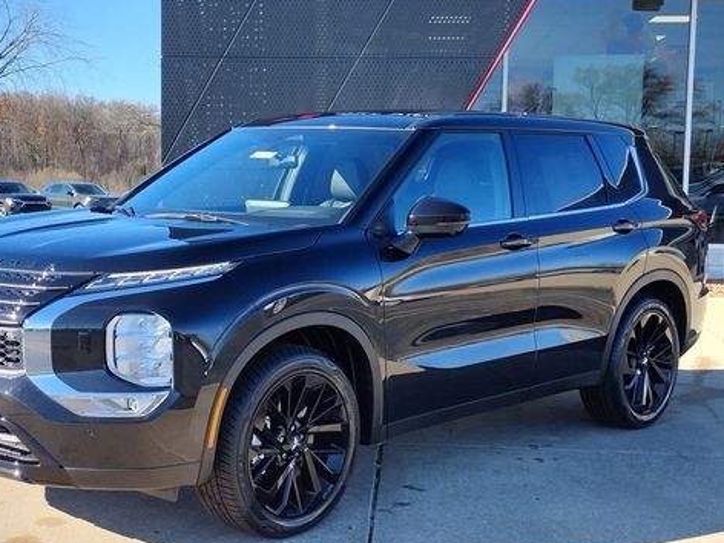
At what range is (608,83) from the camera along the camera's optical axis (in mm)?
13474

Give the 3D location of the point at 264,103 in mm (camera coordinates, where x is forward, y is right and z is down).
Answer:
(12220, -1271, -2186)

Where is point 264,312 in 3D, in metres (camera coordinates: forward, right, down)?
(3.66, -0.38, 0.16)

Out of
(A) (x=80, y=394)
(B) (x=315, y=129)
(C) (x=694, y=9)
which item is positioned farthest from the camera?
(C) (x=694, y=9)

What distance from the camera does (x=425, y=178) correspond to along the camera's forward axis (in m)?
4.58

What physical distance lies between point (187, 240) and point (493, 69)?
887 cm

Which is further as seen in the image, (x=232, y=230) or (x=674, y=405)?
(x=674, y=405)

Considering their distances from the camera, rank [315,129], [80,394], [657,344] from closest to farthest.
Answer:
[80,394] < [315,129] < [657,344]

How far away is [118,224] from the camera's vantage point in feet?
13.6

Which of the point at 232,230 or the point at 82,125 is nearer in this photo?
the point at 232,230

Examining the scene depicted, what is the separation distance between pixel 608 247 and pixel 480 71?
693cm

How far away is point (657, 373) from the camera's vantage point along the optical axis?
598 cm

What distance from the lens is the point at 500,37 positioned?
11963 millimetres

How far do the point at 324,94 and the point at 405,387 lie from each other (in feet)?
27.3

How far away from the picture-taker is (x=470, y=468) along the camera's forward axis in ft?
16.3

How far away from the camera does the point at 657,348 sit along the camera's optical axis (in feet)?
19.8

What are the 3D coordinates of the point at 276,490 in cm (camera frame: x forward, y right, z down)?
(390, -36, 92)

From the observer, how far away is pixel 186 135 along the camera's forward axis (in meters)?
12.1

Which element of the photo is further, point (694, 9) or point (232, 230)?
point (694, 9)

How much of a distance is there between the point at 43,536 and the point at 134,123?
78.8m

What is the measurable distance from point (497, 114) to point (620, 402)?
1.88 m

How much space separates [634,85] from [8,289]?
1157 centimetres

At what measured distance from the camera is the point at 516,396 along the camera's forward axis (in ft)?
16.3
